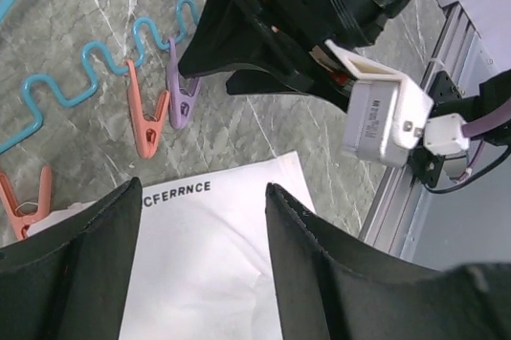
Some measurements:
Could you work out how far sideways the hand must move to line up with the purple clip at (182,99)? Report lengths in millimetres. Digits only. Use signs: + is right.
-26
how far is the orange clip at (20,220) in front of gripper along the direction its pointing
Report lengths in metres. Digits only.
0.031
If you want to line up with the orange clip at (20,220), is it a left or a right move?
left
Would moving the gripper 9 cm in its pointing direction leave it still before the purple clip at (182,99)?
Yep.
